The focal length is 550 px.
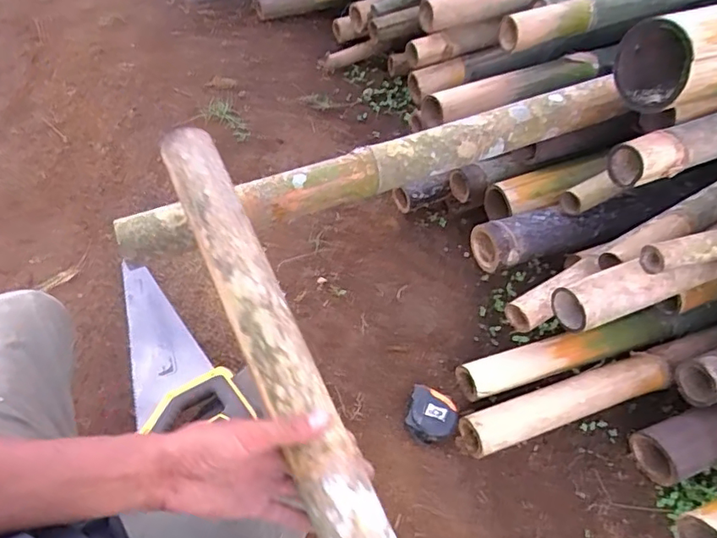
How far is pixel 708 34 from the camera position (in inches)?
23.72

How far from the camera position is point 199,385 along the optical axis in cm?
65.5

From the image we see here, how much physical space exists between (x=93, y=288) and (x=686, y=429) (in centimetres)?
97.2

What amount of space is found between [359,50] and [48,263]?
0.880 metres

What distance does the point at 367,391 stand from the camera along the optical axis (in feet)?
2.753

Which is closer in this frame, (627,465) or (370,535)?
(370,535)

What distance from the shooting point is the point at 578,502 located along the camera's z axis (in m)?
0.777

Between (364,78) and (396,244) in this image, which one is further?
(364,78)

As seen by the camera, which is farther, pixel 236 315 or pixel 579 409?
pixel 579 409

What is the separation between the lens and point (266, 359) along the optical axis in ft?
1.529

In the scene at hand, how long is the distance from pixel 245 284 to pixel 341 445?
164 millimetres

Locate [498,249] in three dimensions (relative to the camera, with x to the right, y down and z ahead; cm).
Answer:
(20.8, -3.0, 83.0)

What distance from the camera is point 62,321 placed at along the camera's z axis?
71.7 centimetres

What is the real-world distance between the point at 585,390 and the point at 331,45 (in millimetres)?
1068

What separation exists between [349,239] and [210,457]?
0.649 meters

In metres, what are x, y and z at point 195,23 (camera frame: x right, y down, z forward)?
(-0.446, -0.672, 1.467)

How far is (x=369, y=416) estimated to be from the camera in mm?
811

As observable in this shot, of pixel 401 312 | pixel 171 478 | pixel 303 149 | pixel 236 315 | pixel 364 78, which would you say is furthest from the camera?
pixel 364 78

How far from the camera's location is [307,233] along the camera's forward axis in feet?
3.287

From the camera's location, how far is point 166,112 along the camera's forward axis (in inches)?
49.41

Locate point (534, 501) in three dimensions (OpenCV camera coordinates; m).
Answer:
(0.240, 0.318, 0.766)

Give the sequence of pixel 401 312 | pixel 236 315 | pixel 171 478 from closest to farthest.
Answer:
1. pixel 171 478
2. pixel 236 315
3. pixel 401 312

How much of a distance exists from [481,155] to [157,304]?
55.5cm
